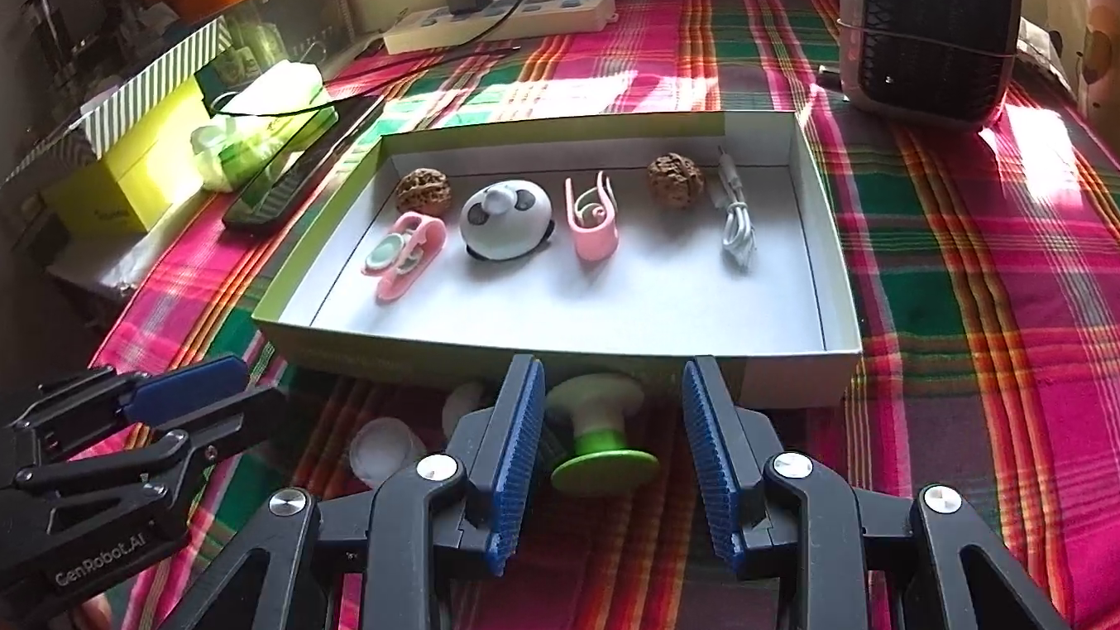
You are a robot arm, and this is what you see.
Q1. What width must the gripper clear to close on the panda-shaped gadget? I need it in m. Return JSON.
A1. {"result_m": 0.045}

Q2. I want to know how far the shallow open box is from the camera. I need it in m. Return JSON.
A2. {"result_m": 0.153}

Q3. How far from the camera would you say the small heater is? I need it in m. Return JSON.
A3. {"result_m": 0.233}

Q4. How far off is the panda-shaped gadget from whoever took this picture? I need it in m. Return JSON.
A4. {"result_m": 0.239}

